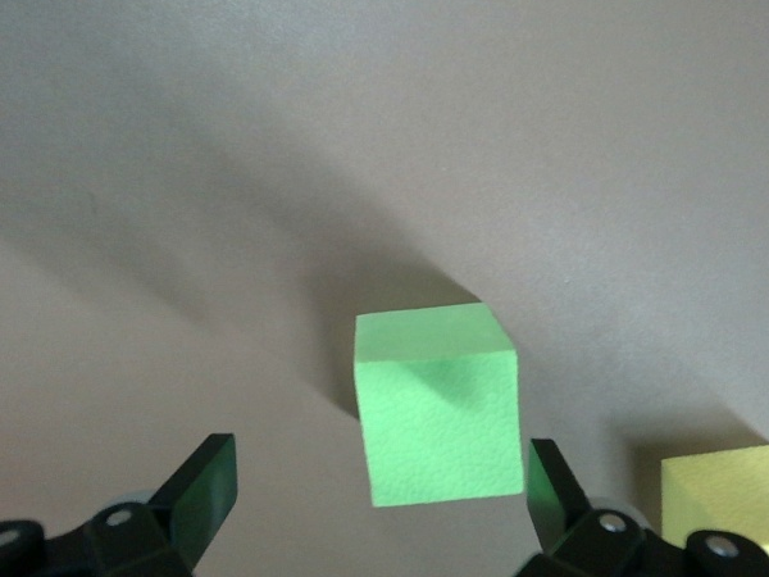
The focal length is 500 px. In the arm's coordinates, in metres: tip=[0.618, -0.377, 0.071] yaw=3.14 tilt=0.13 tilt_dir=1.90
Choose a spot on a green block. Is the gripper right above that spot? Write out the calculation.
Green block: pixel (437, 368)
Going straight down, the gripper lands at: (383, 434)
Error right in the image: about 0.020 m
Error up in the image: about 0.025 m
Image right, in the arm's axes = (cos(yaw), sin(yaw)) = (cos(3.14), sin(3.14)) = (-1.000, 0.002)
Image up, in the arm's axes = (-sin(yaw), cos(yaw)) = (-0.002, -1.000)
Move = error right * image right + error up * image up = 0.020 * (-1.000, 0.002) + 0.025 * (-0.002, -1.000) = (-0.020, -0.025) m
Target = tip + move = (0.618, -0.377) + (-0.020, -0.025) = (0.598, -0.402) m
Distance to move = sqrt((-0.020)^2 + (-0.025)^2) = 0.032 m
Lined up (within 0.02 m)? 0.032 >= 0.02, so no
